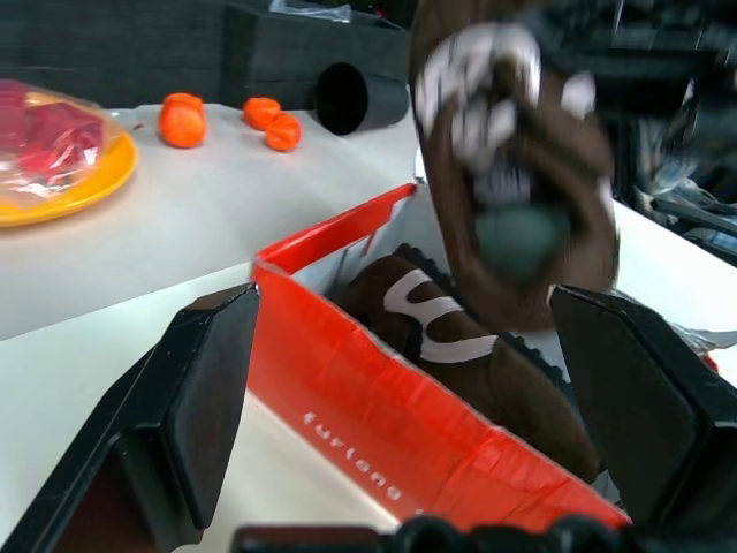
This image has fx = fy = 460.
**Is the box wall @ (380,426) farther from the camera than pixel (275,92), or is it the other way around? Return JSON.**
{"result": "pixel (275,92)"}

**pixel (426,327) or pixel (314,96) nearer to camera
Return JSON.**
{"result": "pixel (426,327)"}

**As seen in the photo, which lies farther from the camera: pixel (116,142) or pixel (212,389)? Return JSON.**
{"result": "pixel (116,142)"}

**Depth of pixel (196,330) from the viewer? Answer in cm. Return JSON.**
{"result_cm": 7.3}

